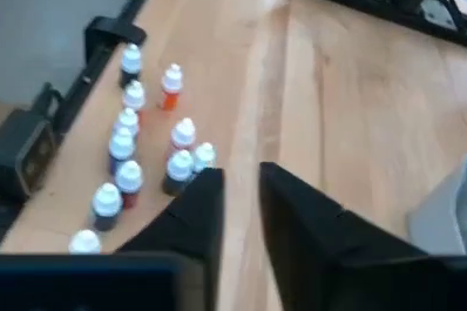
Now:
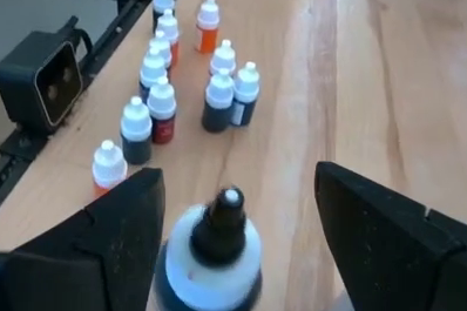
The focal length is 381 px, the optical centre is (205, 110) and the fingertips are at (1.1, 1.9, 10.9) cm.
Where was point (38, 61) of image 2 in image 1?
[19, 146]
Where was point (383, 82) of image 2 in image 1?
[318, 142]
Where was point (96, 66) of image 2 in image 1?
[66, 121]
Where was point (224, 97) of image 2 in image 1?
[184, 173]
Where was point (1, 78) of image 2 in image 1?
out of view
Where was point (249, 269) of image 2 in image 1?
out of view
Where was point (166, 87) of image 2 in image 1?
[134, 169]
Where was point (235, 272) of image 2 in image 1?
out of view
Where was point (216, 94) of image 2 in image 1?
[177, 170]
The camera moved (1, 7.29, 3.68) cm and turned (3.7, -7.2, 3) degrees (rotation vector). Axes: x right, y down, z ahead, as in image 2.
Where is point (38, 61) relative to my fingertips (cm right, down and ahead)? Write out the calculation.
Match in image 1: (19, 146)
Lens distortion: small
Without the rotation = (19, 146) rotated by (-3.7, 7.2, -3) degrees = (76, 177)
Parallax in y = 177 − 61 = 116 px
Pixels from centre = 177 − 110 = 67 px
Depth = (focal length × move down − pixels from centre × move ahead) / parallax = (381 × 7.29 − 67 × 3.68) / 116 = (2777.49 − 246.56) / 116 = 2530.93 / 116 = 21.8 cm
Right of the camera = (x − centre x) × depth / focal length = (38 − 205) × 21.8 / 381 = -9.6 cm
Down from the camera = (y − centre y) × depth / focal length = (61 − 110) × 21.8 / 381 = -2.8 cm
Offset = (right, down, depth) − fingertips = (-9.6, -2.8, 21.8) − (1.1, 1.9, 10.9) = (-10.7, -4.7, 10.9) cm
Between the fingers? no
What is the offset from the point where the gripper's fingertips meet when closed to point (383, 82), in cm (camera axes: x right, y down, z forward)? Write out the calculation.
Match in image 1: (318, 142)
Lens distortion: small
Without the rotation = (318, 142) rotated by (-3.7, 7.2, -3) degrees = (376, 161)
Parallax in y = 161 − 82 = 79 px
Pixels from centre = 161 − 110 = 51 px
Depth = (focal length × move down − pixels from centre × move ahead) / parallax = (381 × 7.29 − 51 × 3.68) / 79 = (2777.49 − 187.68) / 79 = 2589.81 / 79 = 32.8 cm
Right of the camera = (x − centre x) × depth / focal length = (383 − 205) × 32.8 / 381 = 15.3 cm
Down from the camera = (y − centre y) × depth / focal length = (82 − 110) × 32.8 / 381 = -2.4 cm
Offset = (right, down, depth) − fingertips = (15.3, -2.4, 32.8) − (1.1, 1.9, 10.9) = (14.2, -4.3, 21.9) cm
Between the fingers? no
